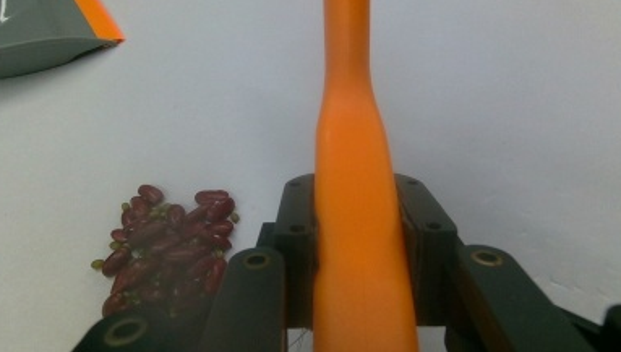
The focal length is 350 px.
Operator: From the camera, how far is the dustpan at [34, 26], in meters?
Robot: Around 0.266 meters
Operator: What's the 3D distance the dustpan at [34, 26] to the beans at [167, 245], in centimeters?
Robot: Around 22.3 centimeters
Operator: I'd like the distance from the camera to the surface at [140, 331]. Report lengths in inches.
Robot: Around 2.3 inches
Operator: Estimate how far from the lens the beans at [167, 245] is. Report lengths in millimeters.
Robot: Around 163 millimeters
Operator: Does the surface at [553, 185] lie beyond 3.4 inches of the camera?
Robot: Yes
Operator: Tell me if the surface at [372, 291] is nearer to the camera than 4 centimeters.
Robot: No
